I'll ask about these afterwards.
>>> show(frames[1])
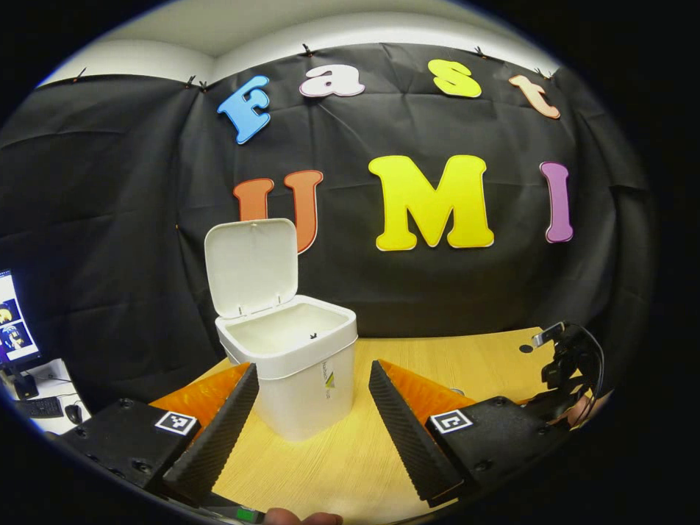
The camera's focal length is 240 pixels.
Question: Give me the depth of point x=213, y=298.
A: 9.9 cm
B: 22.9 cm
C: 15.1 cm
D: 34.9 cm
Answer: D

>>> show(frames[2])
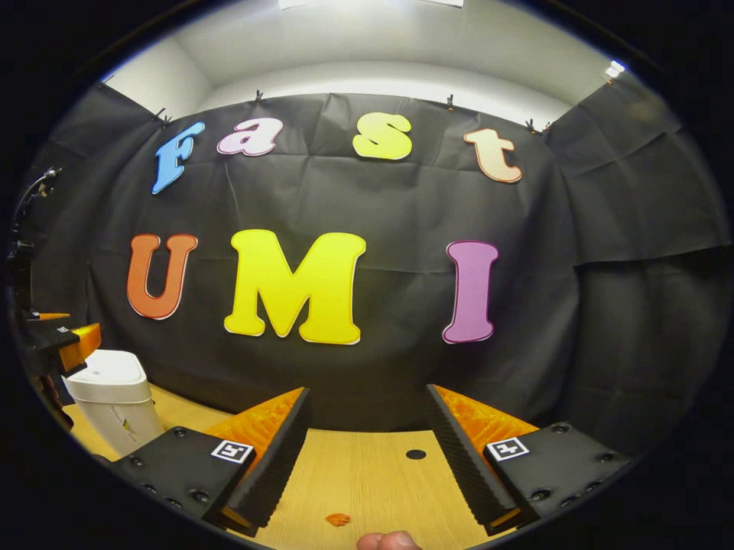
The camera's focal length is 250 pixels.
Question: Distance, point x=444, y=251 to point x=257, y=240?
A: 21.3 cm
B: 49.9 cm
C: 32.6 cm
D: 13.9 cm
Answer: B

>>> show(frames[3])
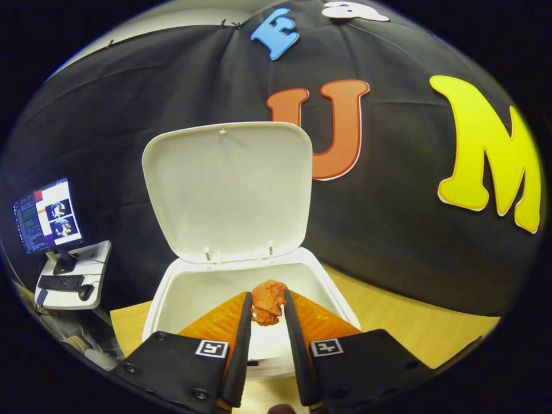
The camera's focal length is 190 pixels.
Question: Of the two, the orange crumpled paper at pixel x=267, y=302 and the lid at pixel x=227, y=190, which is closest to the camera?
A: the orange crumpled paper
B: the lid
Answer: A

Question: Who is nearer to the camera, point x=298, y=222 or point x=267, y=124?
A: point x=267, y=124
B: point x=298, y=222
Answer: A

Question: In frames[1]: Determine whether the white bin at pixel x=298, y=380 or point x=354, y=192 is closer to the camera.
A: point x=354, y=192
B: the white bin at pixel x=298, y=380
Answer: B

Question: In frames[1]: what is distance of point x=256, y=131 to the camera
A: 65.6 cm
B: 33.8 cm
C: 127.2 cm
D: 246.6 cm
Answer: A

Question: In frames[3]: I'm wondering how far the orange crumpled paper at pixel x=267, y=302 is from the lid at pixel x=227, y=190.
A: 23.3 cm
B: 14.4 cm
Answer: B

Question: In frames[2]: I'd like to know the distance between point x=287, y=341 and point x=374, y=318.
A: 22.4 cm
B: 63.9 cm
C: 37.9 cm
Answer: A

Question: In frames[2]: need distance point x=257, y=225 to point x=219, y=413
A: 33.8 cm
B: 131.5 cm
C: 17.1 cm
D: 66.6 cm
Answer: D

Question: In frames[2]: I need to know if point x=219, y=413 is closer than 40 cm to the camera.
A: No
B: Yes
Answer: A

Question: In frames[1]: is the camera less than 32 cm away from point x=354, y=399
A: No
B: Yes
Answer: A

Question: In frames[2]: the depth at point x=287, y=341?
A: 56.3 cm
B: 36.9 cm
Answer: A

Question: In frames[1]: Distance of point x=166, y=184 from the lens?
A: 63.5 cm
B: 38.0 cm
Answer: A

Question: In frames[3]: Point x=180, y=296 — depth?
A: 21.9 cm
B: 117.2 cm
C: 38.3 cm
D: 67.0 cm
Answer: A

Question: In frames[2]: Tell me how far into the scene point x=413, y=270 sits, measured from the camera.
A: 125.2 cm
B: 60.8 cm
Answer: B

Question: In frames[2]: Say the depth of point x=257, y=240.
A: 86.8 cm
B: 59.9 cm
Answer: B

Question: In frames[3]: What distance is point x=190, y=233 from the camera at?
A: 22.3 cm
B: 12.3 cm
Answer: A

